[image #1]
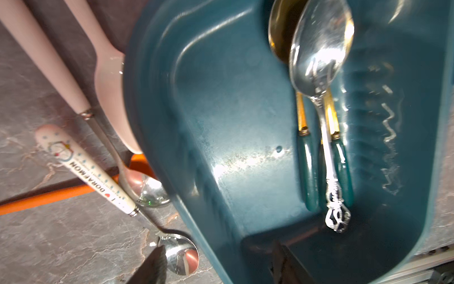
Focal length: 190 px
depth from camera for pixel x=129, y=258 Maybe 18.6 centimetres.
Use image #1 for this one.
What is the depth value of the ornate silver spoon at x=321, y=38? 13.0 centimetres or so.
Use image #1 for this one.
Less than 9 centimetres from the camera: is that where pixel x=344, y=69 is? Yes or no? no
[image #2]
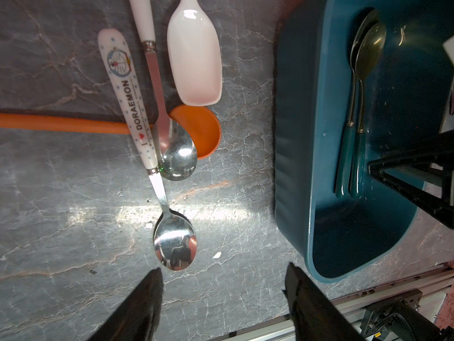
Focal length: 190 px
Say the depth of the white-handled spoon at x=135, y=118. 12.3 centimetres, roughly.
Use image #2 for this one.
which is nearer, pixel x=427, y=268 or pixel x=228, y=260 Pixel x=228, y=260 is closer.
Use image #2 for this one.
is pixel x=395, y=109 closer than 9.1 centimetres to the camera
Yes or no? no
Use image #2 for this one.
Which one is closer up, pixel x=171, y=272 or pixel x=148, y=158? Pixel x=148, y=158 is the nearer one.
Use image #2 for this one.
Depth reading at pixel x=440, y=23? Looks like 17.4 centimetres.
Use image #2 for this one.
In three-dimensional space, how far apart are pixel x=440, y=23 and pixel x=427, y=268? Straight line: 52.7 centimetres.
